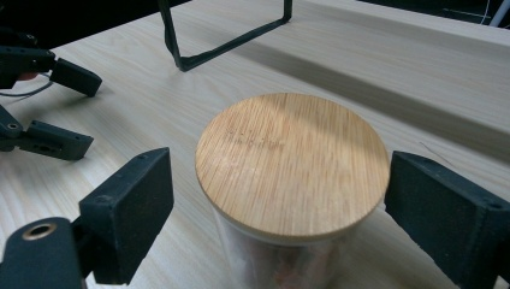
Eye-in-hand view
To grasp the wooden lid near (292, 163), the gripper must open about 6.3 cm.
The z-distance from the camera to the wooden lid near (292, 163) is 8.7 cm.
